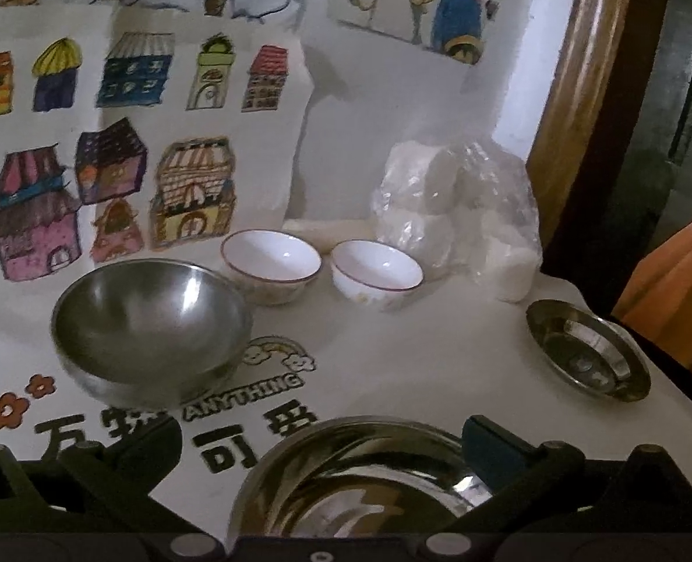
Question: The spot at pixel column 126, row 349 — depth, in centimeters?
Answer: 24.6 centimeters.

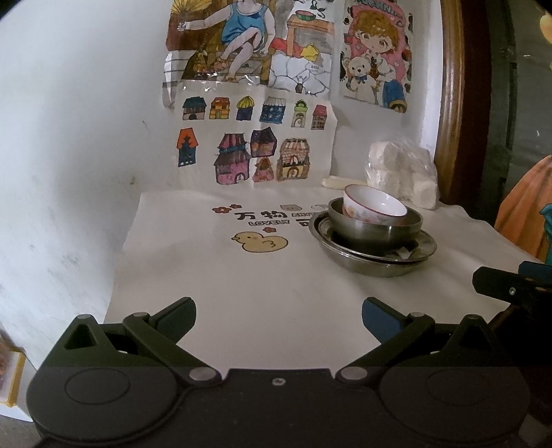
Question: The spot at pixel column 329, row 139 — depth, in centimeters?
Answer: 58.7 centimeters.

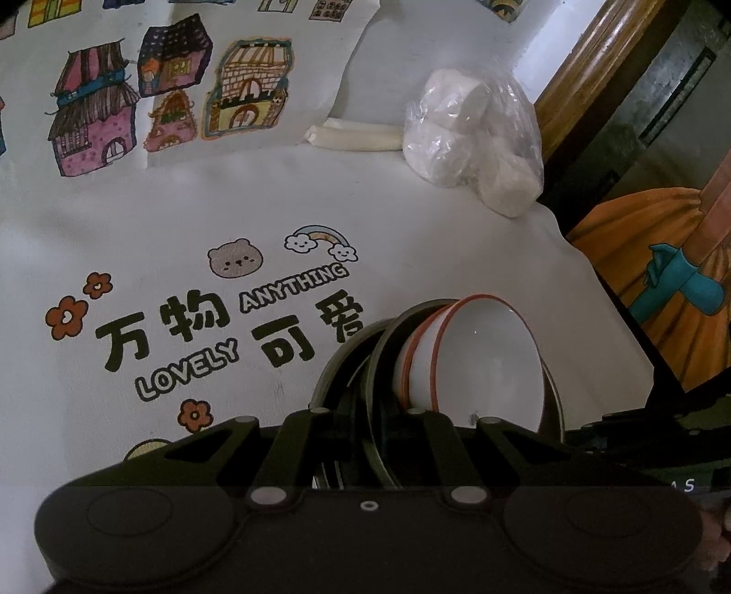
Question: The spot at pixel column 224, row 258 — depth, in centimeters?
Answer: 22.0 centimeters.

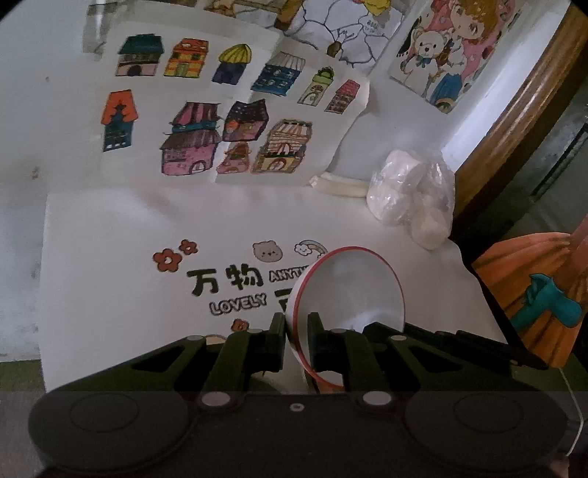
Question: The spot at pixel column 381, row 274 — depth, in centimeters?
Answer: 18.1 centimeters.

